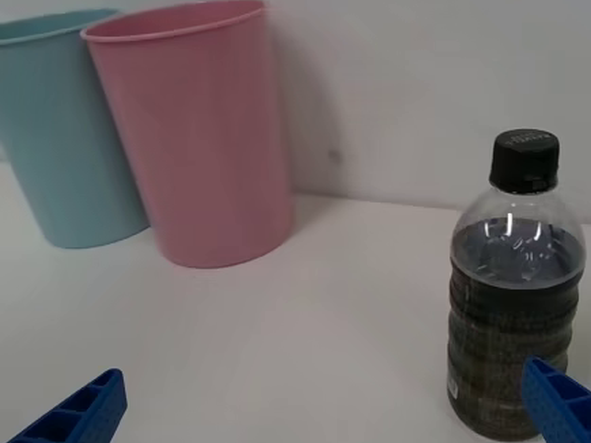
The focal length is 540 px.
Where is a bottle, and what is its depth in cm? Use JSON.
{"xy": [515, 290], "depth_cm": 26.3}
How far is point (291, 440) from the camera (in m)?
0.339
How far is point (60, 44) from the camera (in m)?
0.473
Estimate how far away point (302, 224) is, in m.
0.575
